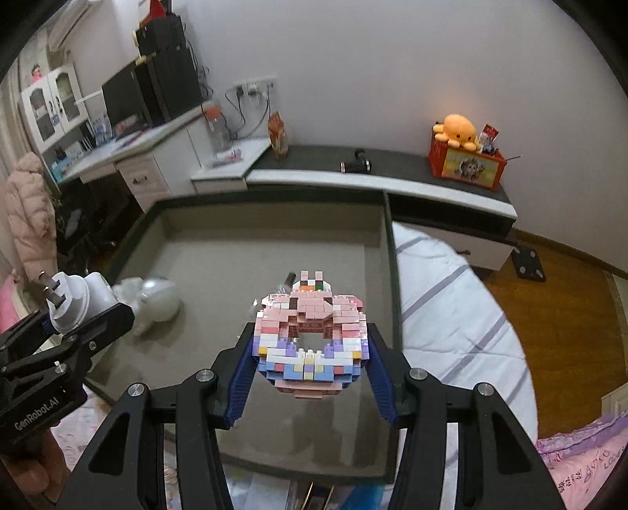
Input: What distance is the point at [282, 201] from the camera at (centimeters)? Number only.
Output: 24.1
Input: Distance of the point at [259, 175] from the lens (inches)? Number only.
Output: 38.0
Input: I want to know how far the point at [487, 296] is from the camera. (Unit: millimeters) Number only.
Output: 191
